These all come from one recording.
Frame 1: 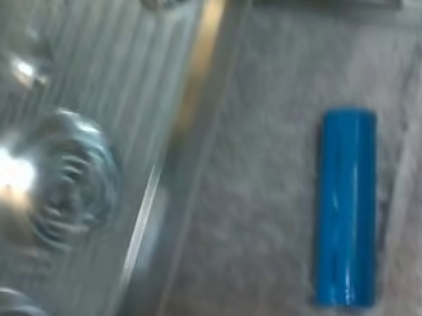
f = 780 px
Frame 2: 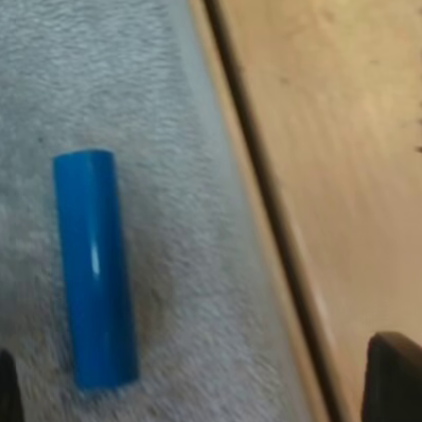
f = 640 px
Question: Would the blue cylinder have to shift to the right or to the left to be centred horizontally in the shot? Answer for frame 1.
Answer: Left.

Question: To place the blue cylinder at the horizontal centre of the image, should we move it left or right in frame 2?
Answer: Right.

